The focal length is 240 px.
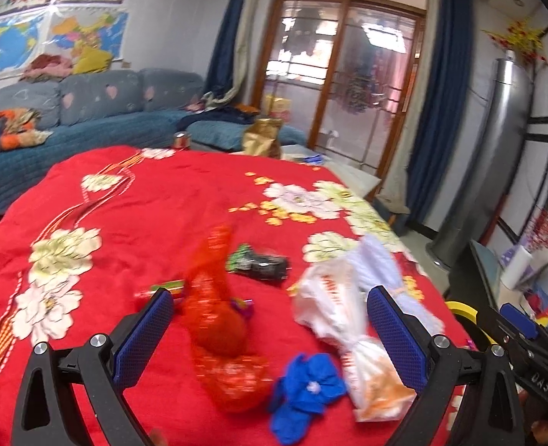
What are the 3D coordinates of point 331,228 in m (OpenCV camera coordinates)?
(0.103, 0.010, 0.415)

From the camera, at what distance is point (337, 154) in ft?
7.90

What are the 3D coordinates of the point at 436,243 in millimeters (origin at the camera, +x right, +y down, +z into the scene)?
(1338, 161, 1612)

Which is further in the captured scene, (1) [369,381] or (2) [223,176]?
(2) [223,176]

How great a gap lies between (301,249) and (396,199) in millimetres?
1809

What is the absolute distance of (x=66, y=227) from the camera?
0.26 meters

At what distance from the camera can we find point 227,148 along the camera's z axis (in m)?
1.66

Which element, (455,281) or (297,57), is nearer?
(455,281)

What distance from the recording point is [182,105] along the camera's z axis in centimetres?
243.2

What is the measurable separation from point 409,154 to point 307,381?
1.98 metres

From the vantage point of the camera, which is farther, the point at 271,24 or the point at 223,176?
the point at 271,24

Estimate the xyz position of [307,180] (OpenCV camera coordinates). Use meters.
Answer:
(0.090, -0.116, 0.629)

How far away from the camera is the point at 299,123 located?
248.2 cm

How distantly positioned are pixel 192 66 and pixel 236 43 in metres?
0.96

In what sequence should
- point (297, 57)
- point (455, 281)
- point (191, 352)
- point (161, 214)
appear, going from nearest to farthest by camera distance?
1. point (191, 352)
2. point (161, 214)
3. point (455, 281)
4. point (297, 57)

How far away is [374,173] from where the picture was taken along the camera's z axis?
2.21 metres

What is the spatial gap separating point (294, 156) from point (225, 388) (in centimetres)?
132.8

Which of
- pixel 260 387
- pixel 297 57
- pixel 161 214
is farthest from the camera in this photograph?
pixel 297 57

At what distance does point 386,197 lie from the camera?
183.1 cm

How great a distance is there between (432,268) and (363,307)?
1.71 meters

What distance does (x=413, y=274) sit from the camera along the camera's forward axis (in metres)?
0.35

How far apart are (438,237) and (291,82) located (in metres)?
2.16

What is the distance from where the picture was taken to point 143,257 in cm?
26.1
